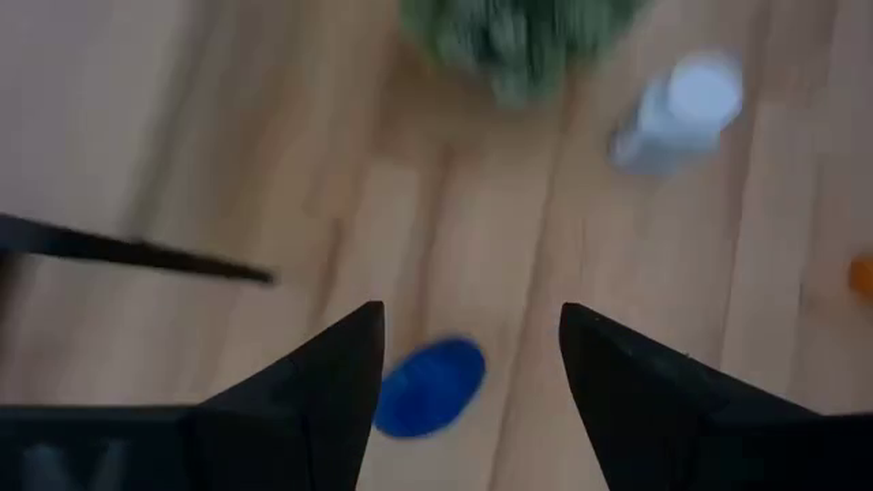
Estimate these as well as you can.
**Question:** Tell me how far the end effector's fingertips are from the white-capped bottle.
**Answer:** 0.208m

